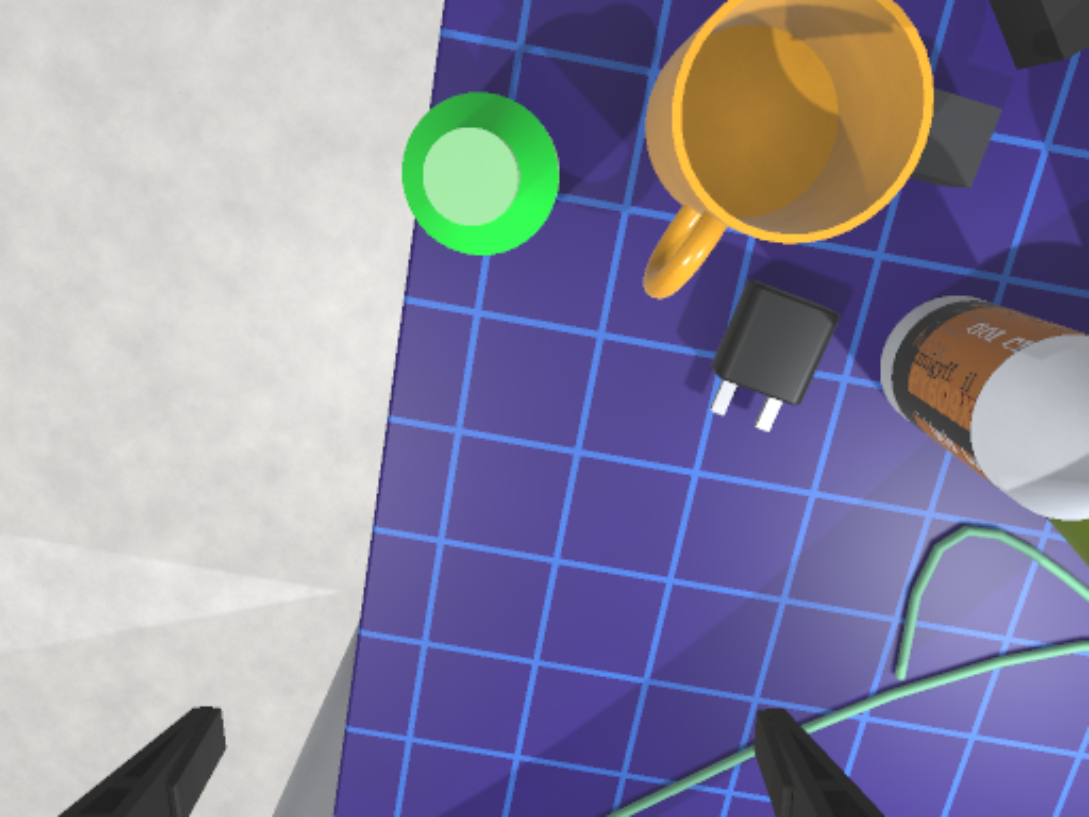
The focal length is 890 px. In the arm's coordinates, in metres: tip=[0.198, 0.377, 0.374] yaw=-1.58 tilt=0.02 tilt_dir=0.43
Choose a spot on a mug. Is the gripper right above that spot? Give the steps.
Mug: at (785, 124)
Where the gripper would land: (539, 343)
Offset right in the image: about 0.104 m
Offset up in the image: about 0.095 m
Image right, in the arm's axes = (cos(yaw), sin(yaw)) = (cos(-1.58), sin(-1.58)) = (-0.009, -1.000)
Image up, in the arm's axes = (-sin(yaw), cos(yaw)) = (1.000, -0.009)
Move = offset right * image right + offset up * image up = 0.104 * (-0.009, -1.000) + 0.095 * (1.000, -0.009) = (0.094, -0.105) m
New position = tip + move = (0.198, 0.377) + (0.094, -0.105) = (0.292, 0.272) m
Distance to move = sqrt(0.094^2 + (-0.105)^2) = 0.141 m
Lined up (within 0.02 m)? 0.141 >= 0.02, so no
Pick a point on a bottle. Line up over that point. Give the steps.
Bottle: at (479, 173)
Where the gripper would land: (539, 343)
Offset right in the image: about -0.016 m
Offset up in the image: about 0.076 m
Image right, in the arm's axes = (cos(yaw), sin(yaw)) = (cos(-1.58), sin(-1.58)) = (-0.009, -1.000)
Image up, in the arm's axes = (-sin(yaw), cos(yaw)) = (1.000, -0.009)
Move = offset right * image right + offset up * image up = -0.016 * (-0.009, -1.000) + 0.076 * (1.000, -0.009) = (0.076, 0.015) m
New position = tip + move = (0.198, 0.377) + (0.076, 0.015) = (0.274, 0.392) m
Distance to move = sqrt(0.076^2 + 0.015^2) = 0.077 m
Lined up before moving (within 0.02 m)? 0.077 >= 0.02, so no
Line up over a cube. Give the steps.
Cube: at (956, 141)
Where the gripper would land: (539, 343)
Offset right in the image: about 0.165 m
Offset up in the image: about 0.088 m
Image right, in the arm's axes = (cos(yaw), sin(yaw)) = (cos(-1.58), sin(-1.58)) = (-0.009, -1.000)
Image up, in the arm's axes = (-sin(yaw), cos(yaw)) = (1.000, -0.009)
Move = offset right * image right + offset up * image up = 0.165 * (-0.009, -1.000) + 0.088 * (1.000, -0.009) = (0.087, -0.166) m
New position = tip + move = (0.198, 0.377) + (0.087, -0.166) = (0.285, 0.211) m
Distance to move = sqrt(0.087^2 + (-0.166)^2) = 0.187 m
Lined up before moving (within 0.02 m)? 0.187 >= 0.02, so no
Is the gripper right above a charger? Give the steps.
Charger: at (771, 347)
Where the gripper would land: (539, 343)
Offset right in the image: about 0.100 m
Offset up in the image: about 0.003 m
Image right, in the arm's axes = (cos(yaw), sin(yaw)) = (cos(-1.58), sin(-1.58)) = (-0.009, -1.000)
Image up, in the arm's axes = (-sin(yaw), cos(yaw)) = (1.000, -0.009)
Move = offset right * image right + offset up * image up = 0.100 * (-0.009, -1.000) + 0.003 * (1.000, -0.009) = (0.002, -0.100) m
New position = tip + move = (0.198, 0.377) + (0.002, -0.100) = (0.200, 0.277) m
Distance to move = sqrt(0.002^2 + (-0.100)^2) = 0.100 m
Lined up (within 0.02 m)? 0.100 >= 0.02, so no
